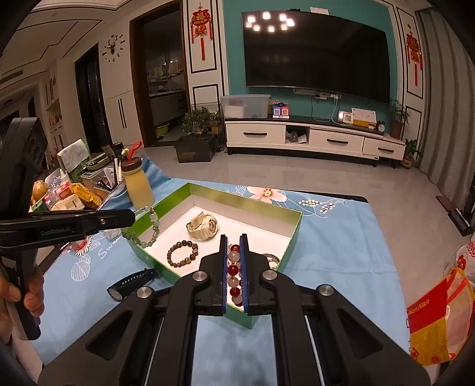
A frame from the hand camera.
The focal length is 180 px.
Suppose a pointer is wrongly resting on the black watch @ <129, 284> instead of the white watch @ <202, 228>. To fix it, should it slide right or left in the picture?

Right.

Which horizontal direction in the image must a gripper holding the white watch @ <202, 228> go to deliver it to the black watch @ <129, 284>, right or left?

Left.

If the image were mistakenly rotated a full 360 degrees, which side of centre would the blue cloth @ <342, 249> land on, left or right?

Right.

